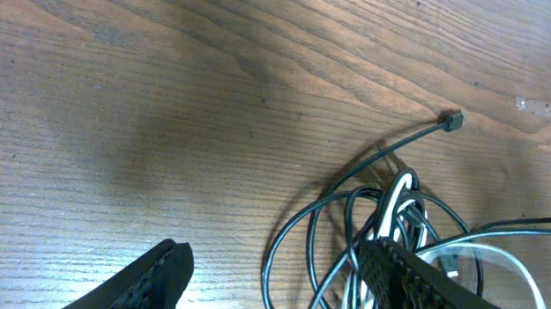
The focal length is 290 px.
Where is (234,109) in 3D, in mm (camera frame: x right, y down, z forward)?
(-26, -29, 182)

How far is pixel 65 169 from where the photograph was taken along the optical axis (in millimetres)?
146

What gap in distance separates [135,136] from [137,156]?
0.038 ft

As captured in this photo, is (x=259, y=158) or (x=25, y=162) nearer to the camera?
(x=25, y=162)

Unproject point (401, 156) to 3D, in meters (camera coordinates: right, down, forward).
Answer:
(0.104, 0.001, 0.237)

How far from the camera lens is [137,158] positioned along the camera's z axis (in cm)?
15.9

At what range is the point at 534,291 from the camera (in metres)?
0.301

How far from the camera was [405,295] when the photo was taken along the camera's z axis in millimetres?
68

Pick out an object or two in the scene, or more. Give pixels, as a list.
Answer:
- cables (379, 208)

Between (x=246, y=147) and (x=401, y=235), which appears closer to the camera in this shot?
(x=246, y=147)

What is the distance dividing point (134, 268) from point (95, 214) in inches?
3.98

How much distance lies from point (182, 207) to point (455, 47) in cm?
28.2

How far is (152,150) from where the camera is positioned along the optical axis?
162 millimetres

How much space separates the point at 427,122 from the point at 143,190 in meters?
0.232

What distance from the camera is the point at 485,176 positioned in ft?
0.917

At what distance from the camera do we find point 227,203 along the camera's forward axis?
178mm

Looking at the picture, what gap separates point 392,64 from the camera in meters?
0.238

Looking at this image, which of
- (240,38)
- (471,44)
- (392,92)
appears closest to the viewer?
(240,38)
